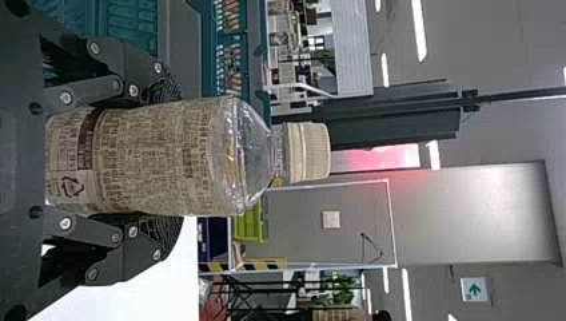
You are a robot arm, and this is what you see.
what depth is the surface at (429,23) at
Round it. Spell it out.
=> three hundred eighty-five centimetres
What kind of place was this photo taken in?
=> An indoor workspace or lab
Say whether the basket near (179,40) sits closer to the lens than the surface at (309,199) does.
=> yes
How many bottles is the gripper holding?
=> One bottle
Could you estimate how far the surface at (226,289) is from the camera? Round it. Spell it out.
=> two hundred ninety-five centimetres
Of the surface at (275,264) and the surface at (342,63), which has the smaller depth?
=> the surface at (342,63)
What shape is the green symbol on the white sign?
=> It is shaped like an arrow.
